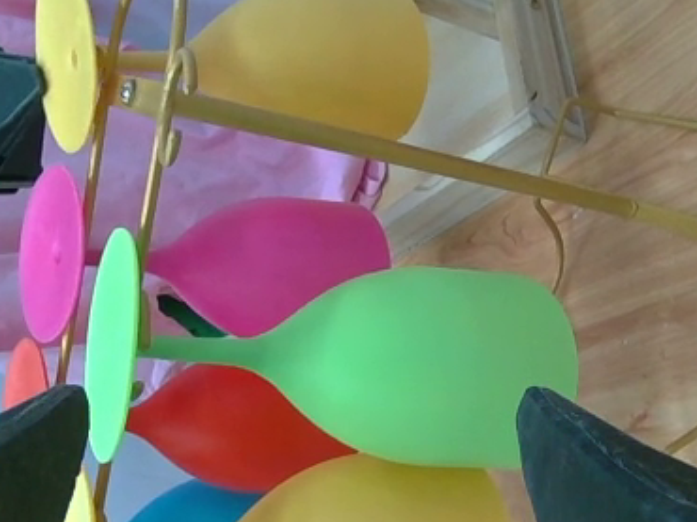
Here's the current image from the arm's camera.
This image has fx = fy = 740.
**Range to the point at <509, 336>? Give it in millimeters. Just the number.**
270

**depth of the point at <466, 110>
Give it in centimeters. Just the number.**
62.5

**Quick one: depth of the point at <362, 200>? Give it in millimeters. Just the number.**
723

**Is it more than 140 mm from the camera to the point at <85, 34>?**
Yep.

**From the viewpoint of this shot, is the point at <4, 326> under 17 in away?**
Nope.

